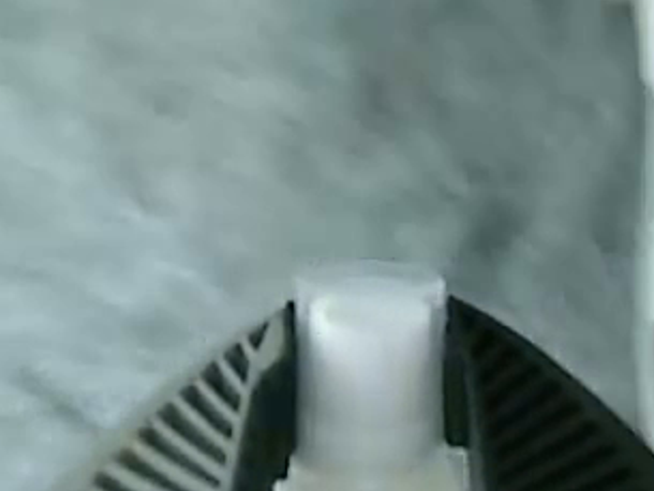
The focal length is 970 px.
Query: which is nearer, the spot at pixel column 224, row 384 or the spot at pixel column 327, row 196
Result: spot at pixel column 224, row 384
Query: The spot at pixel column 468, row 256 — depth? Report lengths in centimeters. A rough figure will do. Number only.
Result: 17
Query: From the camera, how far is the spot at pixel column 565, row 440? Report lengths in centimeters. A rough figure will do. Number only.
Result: 10
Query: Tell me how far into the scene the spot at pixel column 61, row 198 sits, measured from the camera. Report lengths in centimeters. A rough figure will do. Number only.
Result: 18
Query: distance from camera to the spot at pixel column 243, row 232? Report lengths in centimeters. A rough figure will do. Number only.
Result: 17
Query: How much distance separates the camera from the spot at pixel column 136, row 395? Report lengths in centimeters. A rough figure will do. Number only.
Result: 18
